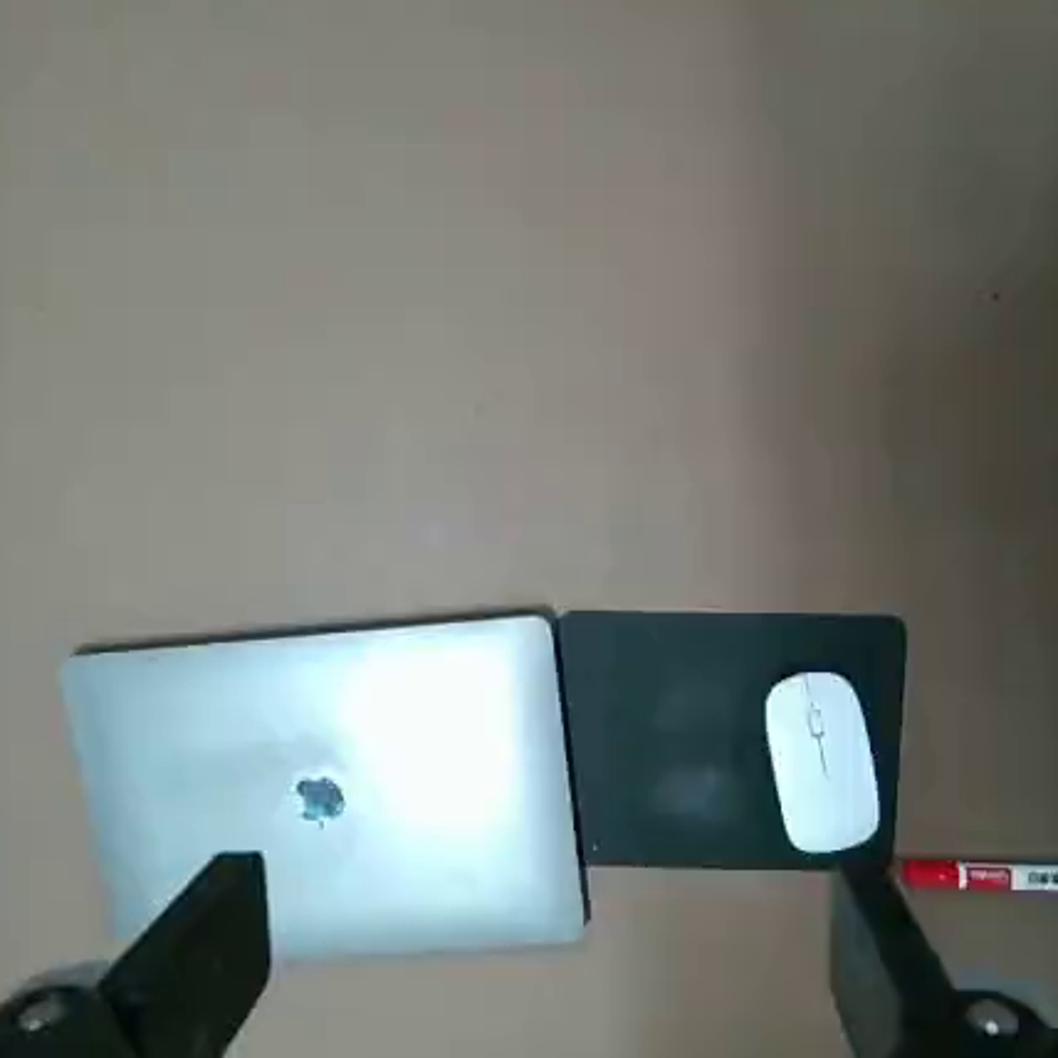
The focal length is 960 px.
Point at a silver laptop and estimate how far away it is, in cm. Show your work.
Location: (386, 765)
Edge pixels: (92, 818), (567, 777)
Size in the image = sqrt((567 - 92)^2 + (818 - 777)^2) = 477 px
True size ≈ 30.5 cm
Depth = focal length * true size / size in the image = 960 * 30.5 / 477 = 61.4 cm
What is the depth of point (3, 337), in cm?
56.4
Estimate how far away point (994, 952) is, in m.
0.60
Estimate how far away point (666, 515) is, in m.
0.57
